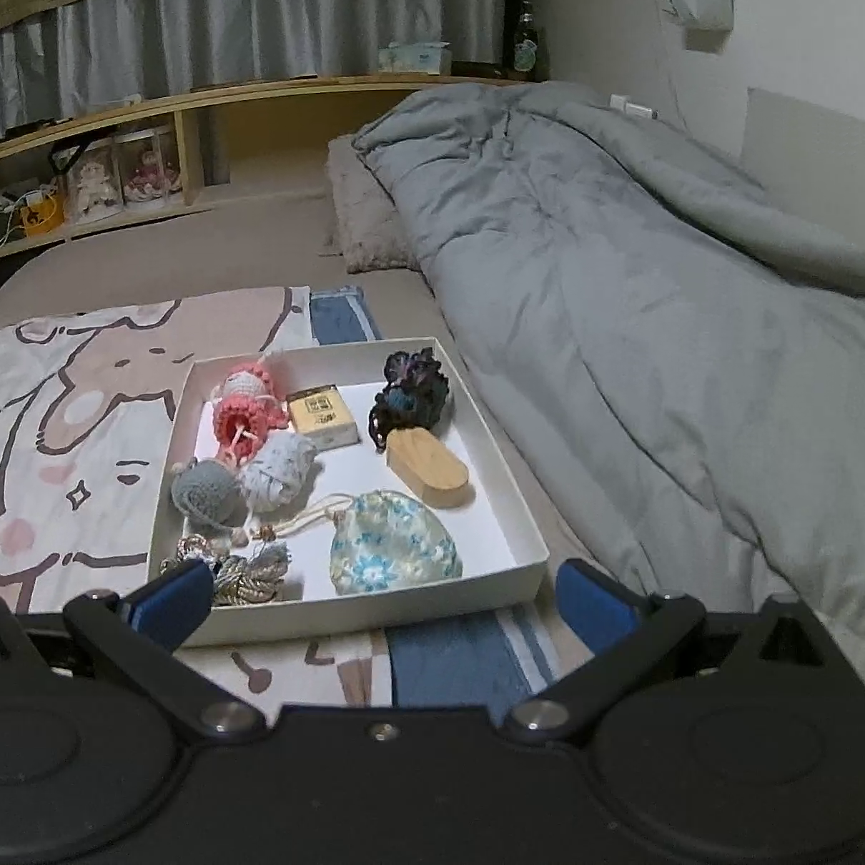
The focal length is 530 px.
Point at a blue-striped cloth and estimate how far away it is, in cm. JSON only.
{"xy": [490, 660], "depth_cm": 33.1}
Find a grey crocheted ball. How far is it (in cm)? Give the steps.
Pixel: (204, 492)
Endpoints: (185, 468), (228, 518)
Size in pixels = √((228 − 185)² + (518 − 468)²) = 66 px
Actual size ≈ 5.3 cm
Depth = focal length × actual size ÷ size in pixels = 530 × 5.3 ÷ 66 = 42.6 cm
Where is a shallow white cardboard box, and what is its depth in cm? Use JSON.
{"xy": [502, 550], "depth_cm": 40.6}
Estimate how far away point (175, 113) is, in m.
1.004
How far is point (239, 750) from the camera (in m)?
0.049
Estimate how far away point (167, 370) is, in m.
0.628
